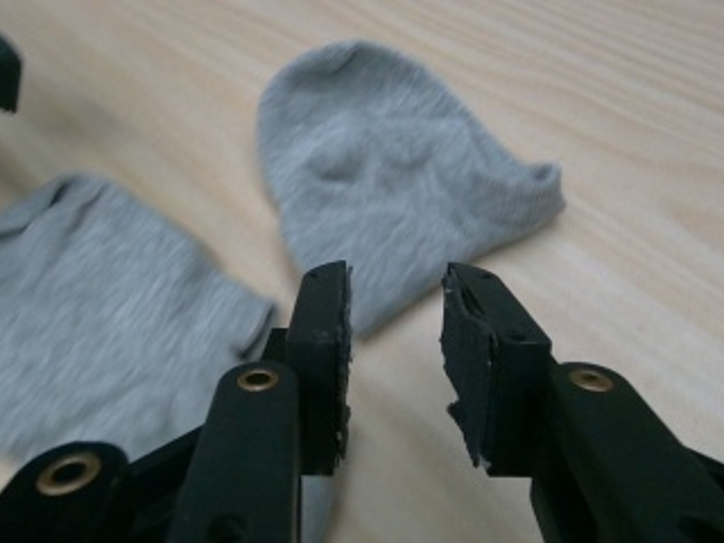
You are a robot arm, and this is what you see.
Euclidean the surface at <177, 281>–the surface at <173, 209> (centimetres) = 3.4
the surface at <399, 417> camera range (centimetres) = 13.5
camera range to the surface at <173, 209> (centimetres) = 17.5
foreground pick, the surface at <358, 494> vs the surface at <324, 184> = surface at <358, 494>
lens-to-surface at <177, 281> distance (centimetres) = 15.4
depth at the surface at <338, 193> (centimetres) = 16.0
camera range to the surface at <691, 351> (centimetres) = 13.7
